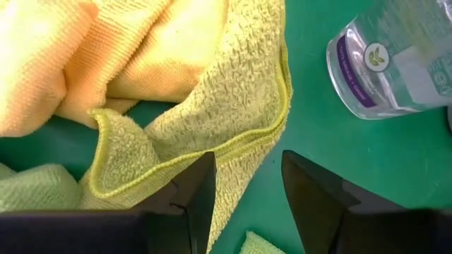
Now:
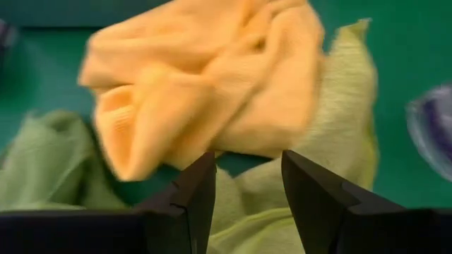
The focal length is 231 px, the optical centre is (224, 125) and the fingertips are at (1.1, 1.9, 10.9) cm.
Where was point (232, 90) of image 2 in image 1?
[128, 20]
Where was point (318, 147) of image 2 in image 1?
[221, 80]
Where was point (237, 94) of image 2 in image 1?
[134, 24]
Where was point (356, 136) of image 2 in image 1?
[265, 68]
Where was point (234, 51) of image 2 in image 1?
out of view
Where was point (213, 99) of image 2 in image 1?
[101, 28]
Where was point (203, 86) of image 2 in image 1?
[80, 4]
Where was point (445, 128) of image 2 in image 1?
[354, 64]
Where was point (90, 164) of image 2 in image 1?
out of view
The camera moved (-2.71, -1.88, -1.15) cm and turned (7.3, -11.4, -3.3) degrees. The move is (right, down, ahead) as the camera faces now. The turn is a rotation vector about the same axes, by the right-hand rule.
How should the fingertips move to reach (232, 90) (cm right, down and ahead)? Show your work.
Same point in image 1: (128, 20)
Lens distortion: small
With the camera's turn undone = (128, 20) rotated by (-7.3, 11.4, 3.3) degrees = (186, 55)
Shift in x = 186 - 232 = -46 px
Pixels from centre = 186 - 224 = -38 px
Depth = (focal length * move right - pixels from centre * move ahead) / shift = (231 * (-2.71) - (-38) * (-1.15)) / (-46) = (-626.01 - 43.7) / (-46) = -669.71 / (-46) = 14.6 cm
Right of the camera = (x - centre x) * depth / focal length = (232 - 224) * 14.6 / 231 = 0.5 cm
Down from the camera = (y - centre y) * depth / focal length = (90 - 125) * 14.6 / 231 = -2.2 cm
From the fingertips = (right, down, depth) - fingertips = (0.5, -2.2, 14.6) - (1.1, 1.9, 10.9) = (-0.6, -4.1, 3.7) cm
Would closing now pinch that exact spot? no
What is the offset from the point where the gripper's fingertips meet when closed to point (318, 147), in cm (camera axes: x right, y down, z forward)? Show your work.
Same point in image 1: (221, 80)
Lens distortion: small
With the camera's turn undone = (221, 80) rotated by (-7.3, 11.4, 3.3) degrees = (269, 111)
Shift in x = 269 - 318 = -49 px
Pixels from centre = 269 - 224 = 45 px
Depth = (focal length * move right - pixels from centre * move ahead) / shift = (231 * (-2.71) - 45 * (-1.15)) / (-49) = (-626.01 - (-51.75)) / (-49) = -574.26 / (-49) = 11.7 cm
Right of the camera = (x - centre x) * depth / focal length = (318 - 224) * 11.7 / 231 = 4.8 cm
Down from the camera = (y - centre y) * depth / focal length = (147 - 125) * 11.7 / 231 = 1.1 cm
From the fingertips = (right, down, depth) - fingertips = (4.8, 1.1, 11.7) - (1.1, 1.9, 10.9) = (3.7, -0.8, 0.8) cm
Would closing now pinch that exact spot? maybe
